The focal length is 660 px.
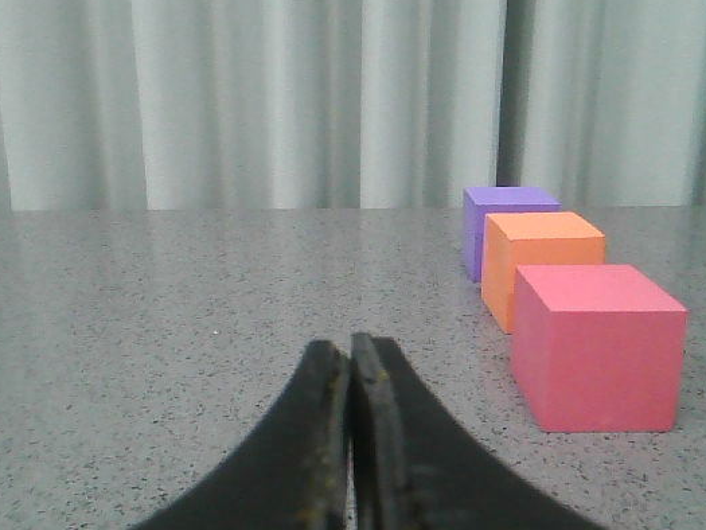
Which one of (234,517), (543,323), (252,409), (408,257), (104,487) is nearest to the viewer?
(234,517)

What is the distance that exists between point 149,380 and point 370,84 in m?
0.40

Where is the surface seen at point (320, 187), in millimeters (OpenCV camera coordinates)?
(-35, -84, 711)

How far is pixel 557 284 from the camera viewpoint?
0.32 meters

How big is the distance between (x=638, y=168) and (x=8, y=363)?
610mm

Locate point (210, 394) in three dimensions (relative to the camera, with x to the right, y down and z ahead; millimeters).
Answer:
(-73, 66, 341)

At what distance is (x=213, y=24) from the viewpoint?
2.160 ft

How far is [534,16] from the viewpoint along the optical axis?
0.64m

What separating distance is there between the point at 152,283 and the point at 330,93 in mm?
296

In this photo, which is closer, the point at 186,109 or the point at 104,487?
the point at 104,487

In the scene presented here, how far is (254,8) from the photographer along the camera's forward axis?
0.64 metres

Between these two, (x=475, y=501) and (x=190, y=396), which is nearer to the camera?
(x=475, y=501)

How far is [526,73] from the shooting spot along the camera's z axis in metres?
0.66

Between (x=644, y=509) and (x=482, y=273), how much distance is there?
21.6 centimetres

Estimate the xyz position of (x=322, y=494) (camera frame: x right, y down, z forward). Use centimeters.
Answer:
(-0.3, 2.3, 6.8)

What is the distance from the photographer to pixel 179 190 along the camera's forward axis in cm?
69.8

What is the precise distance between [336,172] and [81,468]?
0.47 m

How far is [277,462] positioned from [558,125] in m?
0.65

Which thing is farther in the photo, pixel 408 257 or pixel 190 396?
pixel 408 257

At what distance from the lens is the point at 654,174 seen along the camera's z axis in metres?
0.70

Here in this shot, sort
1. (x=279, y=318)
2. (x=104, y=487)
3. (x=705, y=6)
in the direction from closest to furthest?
1. (x=104, y=487)
2. (x=279, y=318)
3. (x=705, y=6)

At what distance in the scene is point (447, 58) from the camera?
658 mm

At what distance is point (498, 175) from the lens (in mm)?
707
